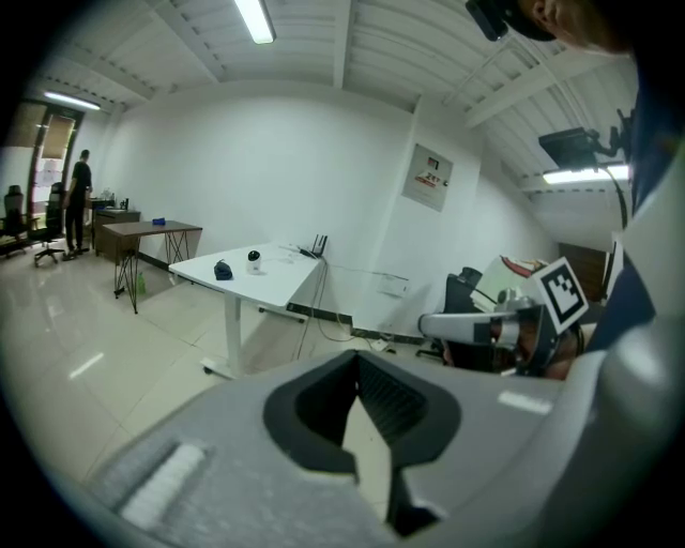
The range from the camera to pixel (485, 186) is 62 in.
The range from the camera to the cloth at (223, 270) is 22 in.
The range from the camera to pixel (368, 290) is 63 in.
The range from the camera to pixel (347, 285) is 70 in.
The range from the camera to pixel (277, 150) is 53 in.
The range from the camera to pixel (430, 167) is 52 in.
